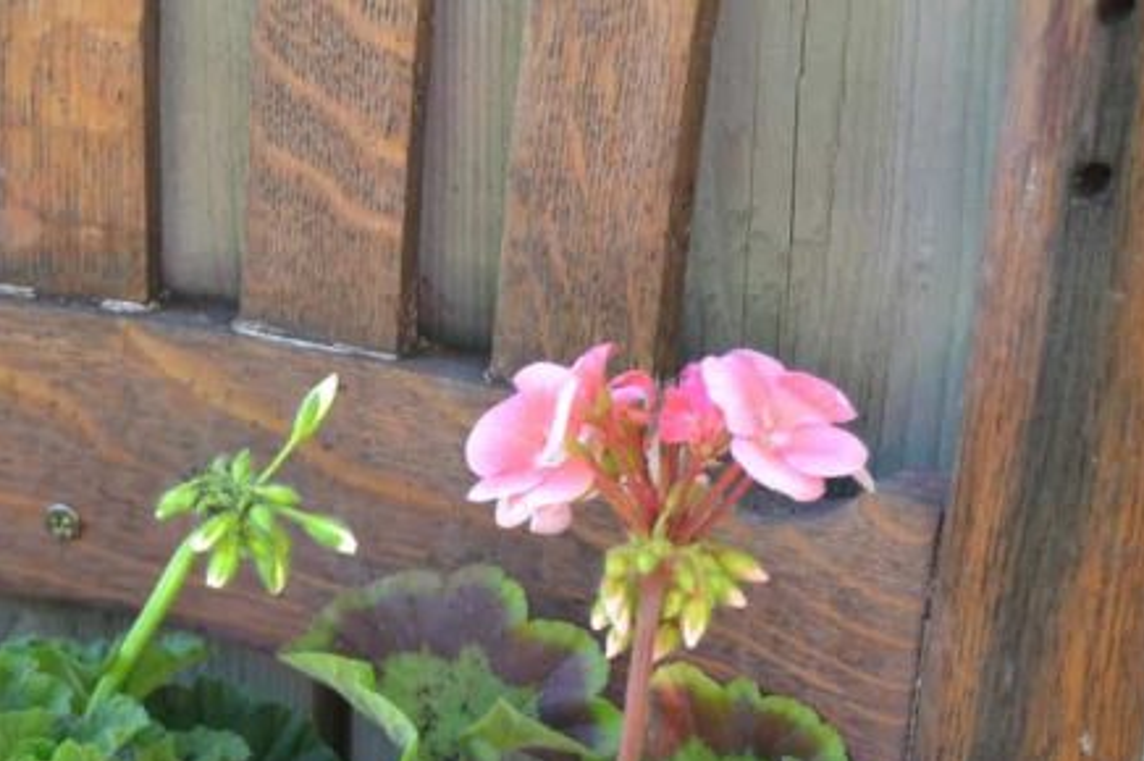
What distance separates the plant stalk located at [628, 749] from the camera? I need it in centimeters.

101.8 cm

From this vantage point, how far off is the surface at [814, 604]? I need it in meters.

1.051 m

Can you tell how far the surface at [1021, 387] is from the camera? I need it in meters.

0.996 m

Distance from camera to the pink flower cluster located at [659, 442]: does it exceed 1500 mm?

nope

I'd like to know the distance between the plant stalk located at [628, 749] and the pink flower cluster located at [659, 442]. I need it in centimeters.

7.1 cm

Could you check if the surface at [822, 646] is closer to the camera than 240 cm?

yep

